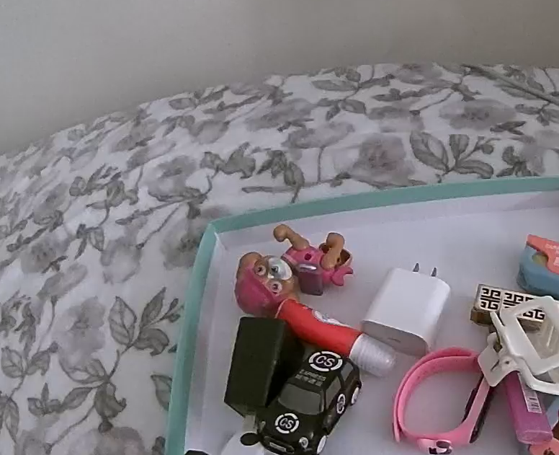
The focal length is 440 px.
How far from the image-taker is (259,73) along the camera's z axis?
0.61 m

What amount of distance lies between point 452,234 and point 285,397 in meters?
0.17

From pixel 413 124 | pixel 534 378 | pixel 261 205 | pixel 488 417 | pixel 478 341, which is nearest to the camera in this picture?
pixel 534 378

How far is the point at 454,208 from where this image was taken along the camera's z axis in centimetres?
31.0

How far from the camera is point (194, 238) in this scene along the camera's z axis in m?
0.38

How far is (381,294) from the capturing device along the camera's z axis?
0.25 m

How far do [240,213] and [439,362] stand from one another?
0.21 meters

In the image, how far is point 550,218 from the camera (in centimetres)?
28.6

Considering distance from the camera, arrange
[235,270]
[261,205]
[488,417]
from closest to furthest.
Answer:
[488,417] → [235,270] → [261,205]

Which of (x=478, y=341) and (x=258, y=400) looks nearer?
(x=258, y=400)

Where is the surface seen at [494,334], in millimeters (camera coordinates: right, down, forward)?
(111, 54, 205)

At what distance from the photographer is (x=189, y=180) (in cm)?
43.3

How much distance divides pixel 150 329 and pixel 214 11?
1.455 ft

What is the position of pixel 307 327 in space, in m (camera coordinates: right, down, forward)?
(0.016, 0.057, 0.252)

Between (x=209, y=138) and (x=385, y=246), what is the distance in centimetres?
27.0

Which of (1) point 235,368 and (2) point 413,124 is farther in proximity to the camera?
(2) point 413,124

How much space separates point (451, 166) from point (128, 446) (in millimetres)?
331

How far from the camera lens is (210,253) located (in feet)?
1.09

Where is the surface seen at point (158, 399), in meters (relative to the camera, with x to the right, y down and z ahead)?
(-0.087, 0.111, 0.281)

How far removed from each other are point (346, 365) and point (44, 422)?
255 millimetres

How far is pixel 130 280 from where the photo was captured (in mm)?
373

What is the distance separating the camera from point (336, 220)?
0.33 metres
